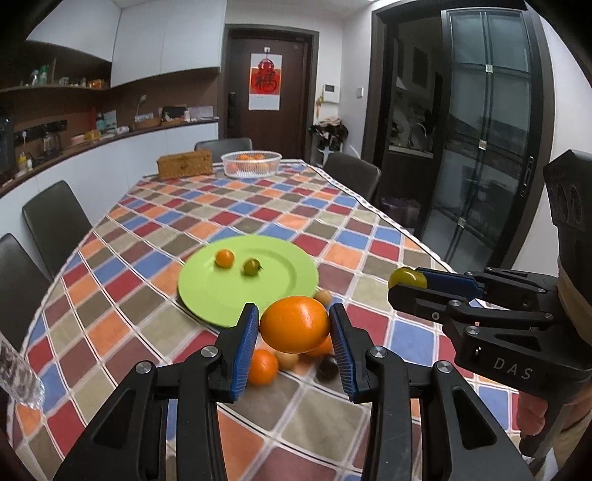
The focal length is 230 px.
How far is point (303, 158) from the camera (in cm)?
239.0
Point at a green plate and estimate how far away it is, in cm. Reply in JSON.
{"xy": [217, 294], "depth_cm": 32.4}
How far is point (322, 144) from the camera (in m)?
2.12
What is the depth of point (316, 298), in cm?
31.5
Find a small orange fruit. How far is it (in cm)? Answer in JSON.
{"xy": [295, 324], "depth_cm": 10.9}
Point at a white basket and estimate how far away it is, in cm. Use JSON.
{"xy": [239, 169], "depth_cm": 86.2}
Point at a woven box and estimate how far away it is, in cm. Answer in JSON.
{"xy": [188, 164], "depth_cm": 86.6}
